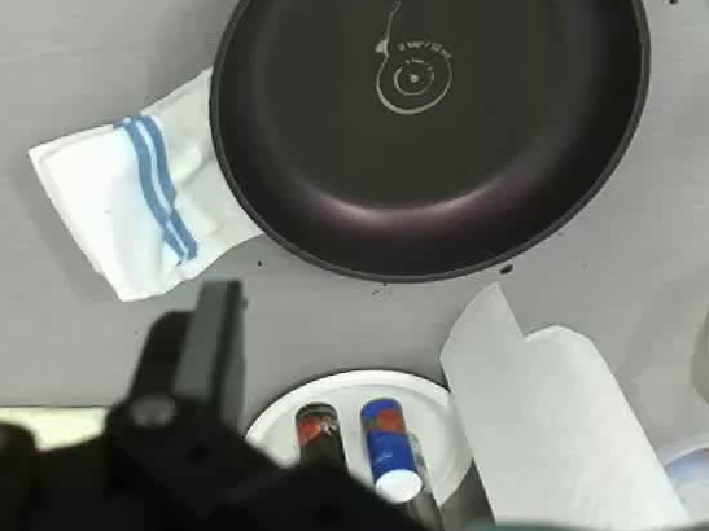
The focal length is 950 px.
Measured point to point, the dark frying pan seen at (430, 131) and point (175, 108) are 0.197 m apart.
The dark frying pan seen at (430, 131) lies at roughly 0.737 m from the camera.
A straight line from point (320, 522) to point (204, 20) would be 0.629 m long.
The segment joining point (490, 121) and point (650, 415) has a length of 0.396 m.
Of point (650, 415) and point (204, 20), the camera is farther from point (650, 415).
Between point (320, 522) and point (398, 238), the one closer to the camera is point (320, 522).
